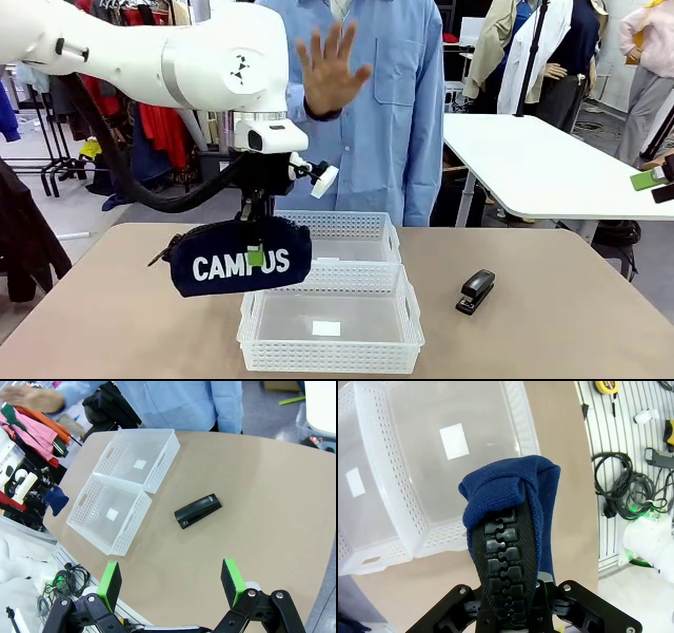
Work out how far the point at [379, 566] is from the camera's viewpoint. Answer: Approximately 25.8cm.
how far away is the pouch at [511, 486] from the point at [584, 575] Answer: 41.9cm or so.
How far apart, point to point, are the point at [367, 489] and the point at [567, 396]? Answer: My estimate is 38.6cm.
How far back from the lens is the pouch at [511, 486]? Answer: The camera is 7.4cm from the pouch at [511, 486].
what depth is the point at [367, 489] at Answer: It's about 28.1cm away.
